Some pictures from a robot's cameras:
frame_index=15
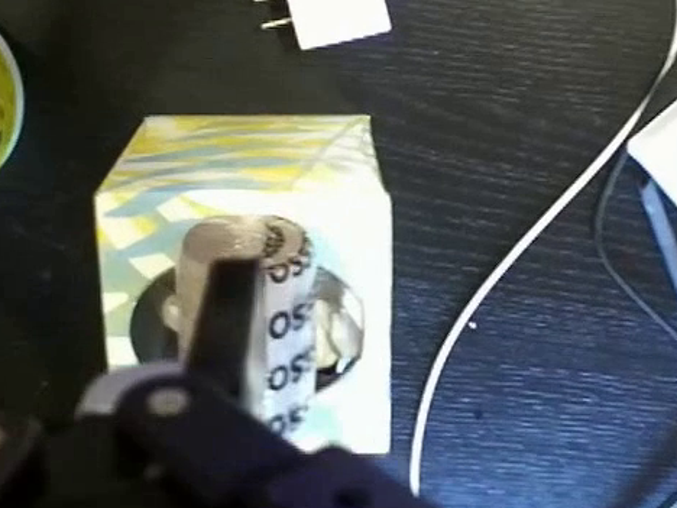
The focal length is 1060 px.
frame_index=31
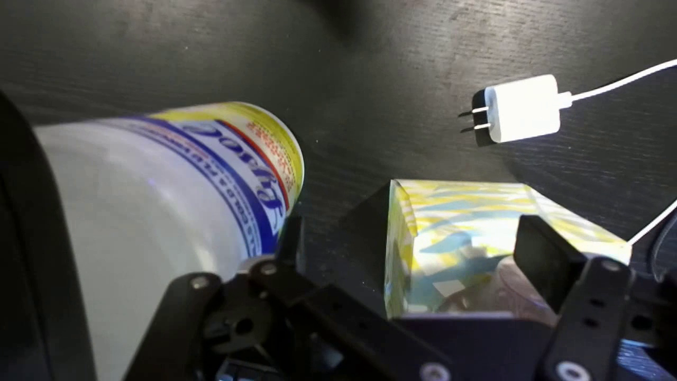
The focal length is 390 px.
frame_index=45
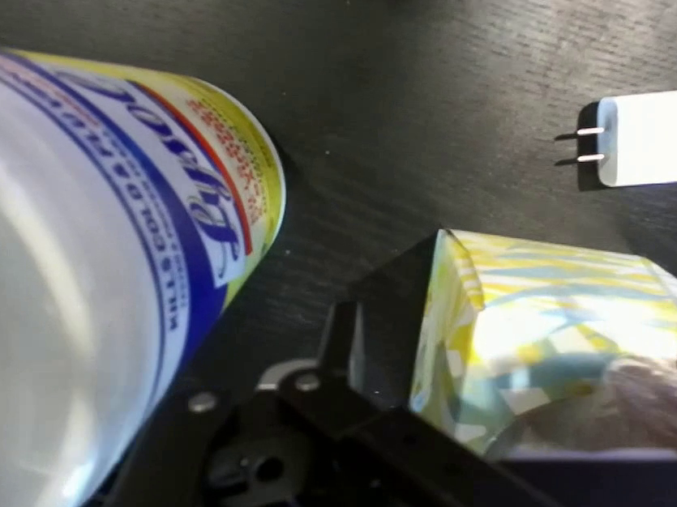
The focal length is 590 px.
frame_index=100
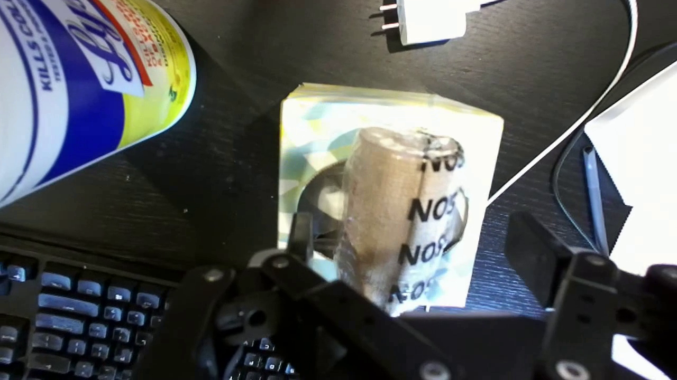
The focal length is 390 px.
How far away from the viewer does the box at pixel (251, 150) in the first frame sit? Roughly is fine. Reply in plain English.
I'd say 45 centimetres.

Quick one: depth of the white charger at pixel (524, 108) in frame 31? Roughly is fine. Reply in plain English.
It's about 28 centimetres away.

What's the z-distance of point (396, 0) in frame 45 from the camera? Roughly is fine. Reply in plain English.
It's roughly 28 centimetres from the lens.

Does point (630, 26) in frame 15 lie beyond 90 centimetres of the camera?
nope

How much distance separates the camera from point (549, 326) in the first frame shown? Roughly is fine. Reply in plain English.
It's 56 centimetres away.

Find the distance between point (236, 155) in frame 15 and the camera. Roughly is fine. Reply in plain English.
The depth is 45 centimetres.

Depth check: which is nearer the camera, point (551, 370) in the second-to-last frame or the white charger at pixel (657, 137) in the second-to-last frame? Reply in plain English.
Looks like point (551, 370) in the second-to-last frame.

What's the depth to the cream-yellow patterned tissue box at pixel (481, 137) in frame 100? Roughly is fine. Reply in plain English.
Maybe 19 centimetres.

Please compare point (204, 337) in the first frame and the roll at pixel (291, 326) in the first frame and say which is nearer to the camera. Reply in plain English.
I'd say point (204, 337) in the first frame.

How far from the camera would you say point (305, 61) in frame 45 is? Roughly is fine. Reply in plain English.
Maybe 29 centimetres.

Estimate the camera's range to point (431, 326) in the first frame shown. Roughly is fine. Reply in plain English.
Roughly 56 centimetres from the viewpoint.

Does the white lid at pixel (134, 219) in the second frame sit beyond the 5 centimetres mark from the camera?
yep

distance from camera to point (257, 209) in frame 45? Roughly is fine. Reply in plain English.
Close to 23 centimetres.

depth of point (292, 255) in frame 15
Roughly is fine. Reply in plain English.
I'd estimate 37 centimetres.

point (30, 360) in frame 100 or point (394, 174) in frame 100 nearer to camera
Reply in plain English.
It's point (394, 174) in frame 100.

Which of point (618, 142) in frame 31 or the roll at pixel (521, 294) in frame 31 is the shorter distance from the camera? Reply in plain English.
Going with the roll at pixel (521, 294) in frame 31.

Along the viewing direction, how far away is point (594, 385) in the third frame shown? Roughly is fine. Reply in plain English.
I'd say 17 centimetres.

